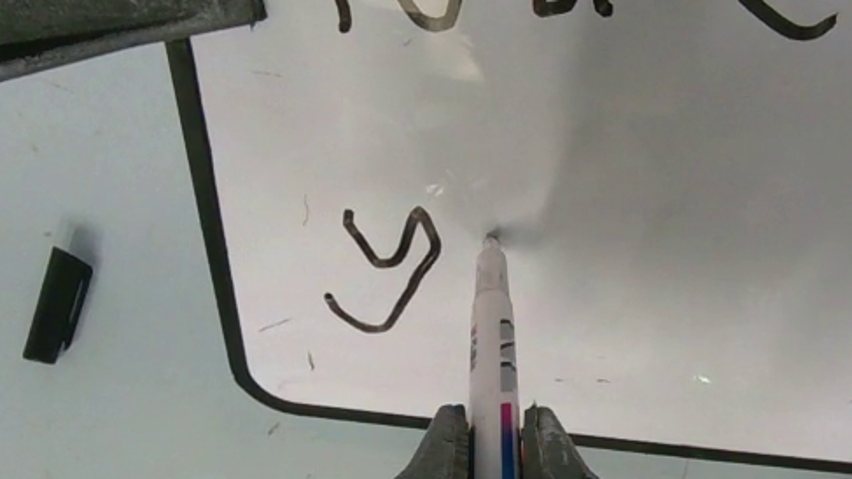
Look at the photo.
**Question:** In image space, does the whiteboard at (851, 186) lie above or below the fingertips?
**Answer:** Above.

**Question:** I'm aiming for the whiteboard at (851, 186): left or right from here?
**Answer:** Right.

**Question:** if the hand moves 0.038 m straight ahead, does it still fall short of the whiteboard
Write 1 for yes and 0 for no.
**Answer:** 1

